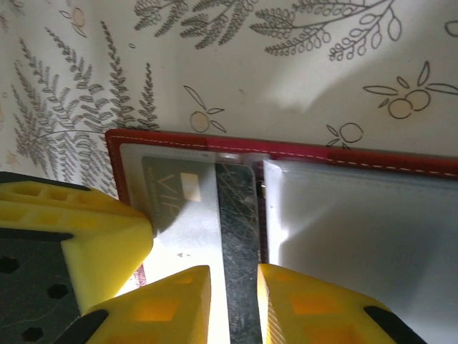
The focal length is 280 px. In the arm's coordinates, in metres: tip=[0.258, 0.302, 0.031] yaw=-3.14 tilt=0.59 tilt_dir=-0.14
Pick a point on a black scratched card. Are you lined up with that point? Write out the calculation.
Black scratched card: pixel (237, 215)
Spot straight below the gripper: (257, 253)
Error right in the image ≈ -0.008 m
Error up in the image ≈ 0.015 m
Image right, in the arm's axes = (cos(yaw), sin(yaw)) = (cos(-3.14), sin(-3.14)) = (-1.000, -0.002)
Image up, in the arm's axes = (-sin(yaw), cos(yaw)) = (0.002, -1.000)
Move = error right * image right + error up * image up = -0.008 * (-1.000, -0.002) + 0.015 * (0.002, -1.000) = (0.008, -0.015) m
Target = tip + move = (0.258, 0.302) + (0.008, -0.015) = (0.266, 0.287) m
Distance to move = sqrt(0.008^2 + (-0.015)^2) = 0.017 m
Lined up (within 0.02 m)? 0.017 < 0.02, so yes
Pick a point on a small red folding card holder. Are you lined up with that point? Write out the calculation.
Small red folding card holder: pixel (322, 152)
Spot straight below the gripper: (257, 253)
Error right in the image ≈ 0.020 m
Error up in the image ≈ 0.043 m
Image right, in the arm's axes = (cos(yaw), sin(yaw)) = (cos(-3.14), sin(-3.14)) = (-1.000, -0.002)
Image up, in the arm's axes = (-sin(yaw), cos(yaw)) = (0.002, -1.000)
Move = error right * image right + error up * image up = 0.020 * (-1.000, -0.002) + 0.043 * (0.002, -1.000) = (-0.020, -0.043) m
Target = tip + move = (0.258, 0.302) + (-0.020, -0.043) = (0.238, 0.259) m
Distance to move = sqrt((-0.020)^2 + (-0.043)^2) = 0.047 m
Lined up (within 0.02 m)? 0.047 >= 0.02, so no
